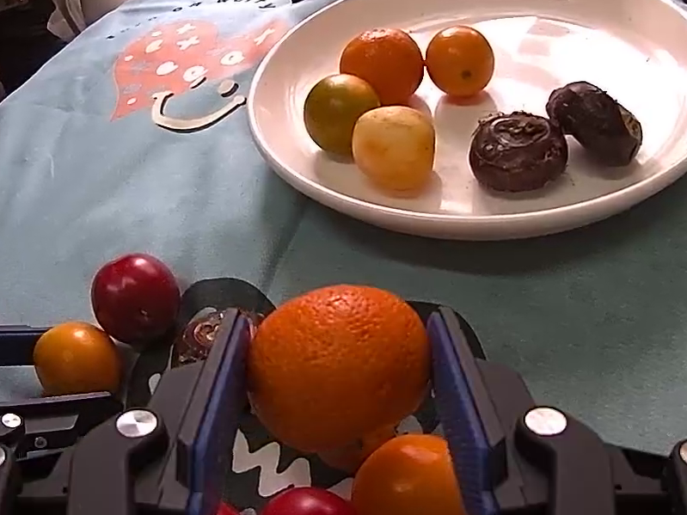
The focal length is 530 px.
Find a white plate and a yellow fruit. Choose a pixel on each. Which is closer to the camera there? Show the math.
White plate: pixel (557, 25), depth ≈ 31.7 cm
Yellow fruit: pixel (395, 137), depth ≈ 21.5 cm
Depths: 21.5 < 31.7
Closer: yellow fruit
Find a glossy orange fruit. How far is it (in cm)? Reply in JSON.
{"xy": [457, 52], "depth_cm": 26.2}
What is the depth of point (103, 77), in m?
0.41
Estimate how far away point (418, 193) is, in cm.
23.0
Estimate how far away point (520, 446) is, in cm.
7.2
